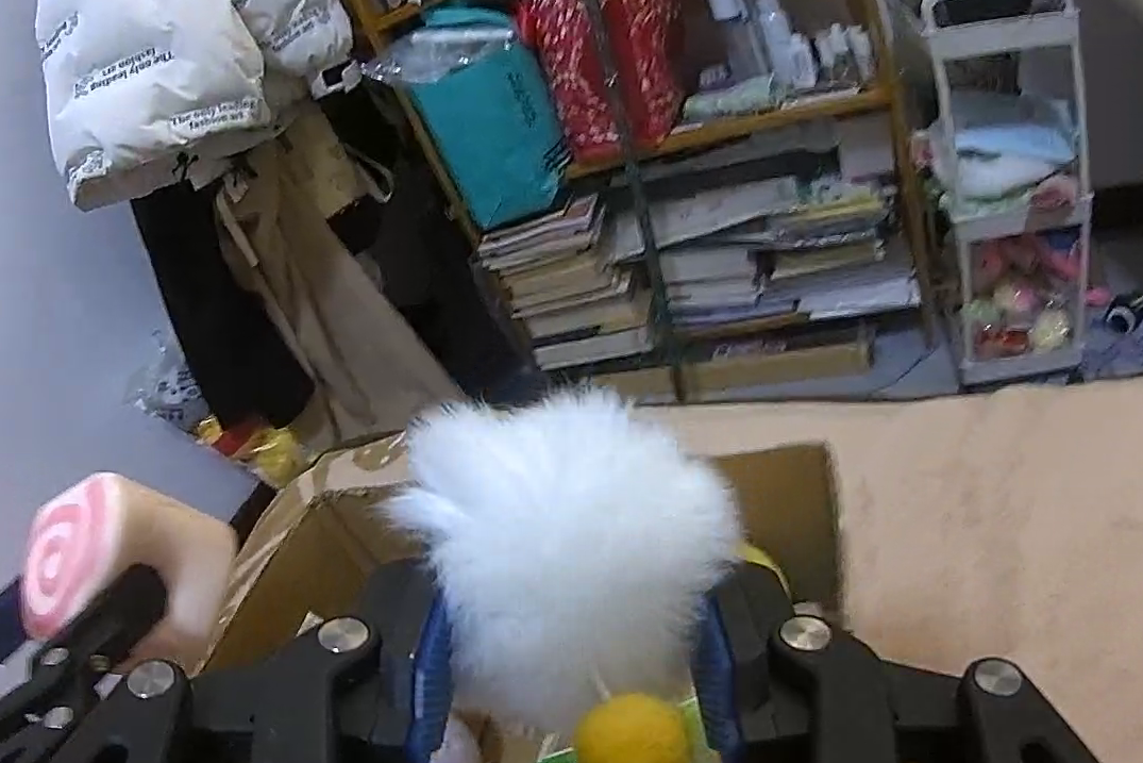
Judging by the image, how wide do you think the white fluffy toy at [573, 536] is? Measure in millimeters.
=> I'd say 47 mm.
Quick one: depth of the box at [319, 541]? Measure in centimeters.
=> Depth: 29.7 cm.
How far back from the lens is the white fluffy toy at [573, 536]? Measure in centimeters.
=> It's roughly 9.2 cm from the lens.
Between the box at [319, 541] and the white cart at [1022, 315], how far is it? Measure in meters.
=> About 0.926 m apart.
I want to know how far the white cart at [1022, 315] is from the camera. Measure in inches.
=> The camera is 31.0 in from the white cart at [1022, 315].
